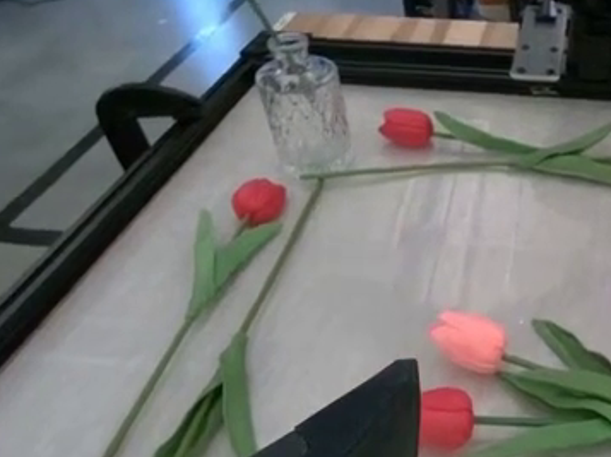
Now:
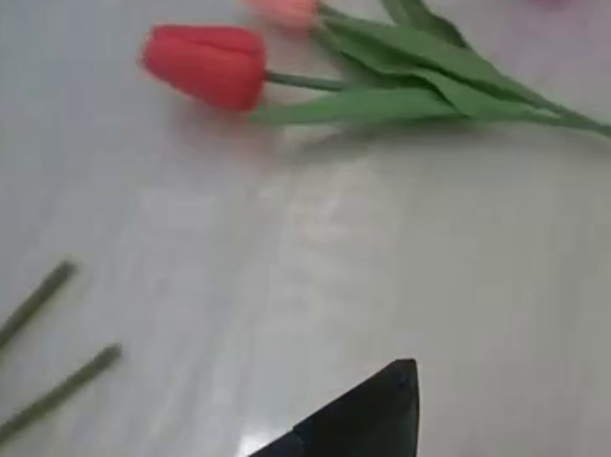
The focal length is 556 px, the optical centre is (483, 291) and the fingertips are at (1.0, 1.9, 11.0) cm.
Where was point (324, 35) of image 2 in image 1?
[509, 379]
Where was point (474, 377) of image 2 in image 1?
out of view
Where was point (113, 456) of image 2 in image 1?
out of view
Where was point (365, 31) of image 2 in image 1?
[545, 379]
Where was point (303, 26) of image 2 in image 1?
[492, 372]
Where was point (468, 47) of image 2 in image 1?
out of view
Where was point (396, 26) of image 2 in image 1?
[567, 370]
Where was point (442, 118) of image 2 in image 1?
out of view
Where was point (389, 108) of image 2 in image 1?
[571, 439]
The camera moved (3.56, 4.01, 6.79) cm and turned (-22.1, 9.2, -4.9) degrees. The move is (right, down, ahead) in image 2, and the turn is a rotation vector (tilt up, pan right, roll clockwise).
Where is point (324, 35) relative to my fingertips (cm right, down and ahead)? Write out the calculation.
In image 1: (509, 379)
Lens distortion: small
With the camera's turn undone = (509, 379) rotated by (22.1, -9.2, 4.9) degrees = (420, 159)
Disparity in y = 159 - 35 = 124 px
Pixels from centre = 159 - 291 = -132 px
Depth = (focal length · move down - pixels from centre · move ahead) / disparity = (556 · 4.01 - (-132) · 6.79) / 124 = (2229.56 - (-896.28)) / 124 = 3125.84 / 124 = 25.2 cm
Right of the camera = (x - centre x) · depth / focal length = (324 - 483) · 25.2 / 556 = -7.2 cm
Down from the camera = (y - centre y) · depth / focal length = (35 - 291) · 25.2 / 556 = -11.6 cm
Offset = (right, down, depth) - fingertips = (-7.2, -11.6, 25.2) - (1.0, 1.9, 11.0) = (-8.2, -13.5, 14.2) cm
Between the fingers? no
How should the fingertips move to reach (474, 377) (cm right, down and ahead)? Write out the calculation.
In image 1: out of view, so can't triangulate
Estimated depth ≈ 21.5 cm
Right of the camera = (x - centre x) · depth / focal length = (474 - 483) · 21.5 / 556 = -0.3 cm
Down from the camera = (y - centre y) · depth / focal length = (377 - 291) · 21.5 / 556 = 3.3 cm
Offset = (right, down, depth) - fingertips = (-0.3, 3.3, 21.5) - (1.0, 1.9, 11.0) = (-1.3, 1.4, 10.5) cm
Between the fingers? no
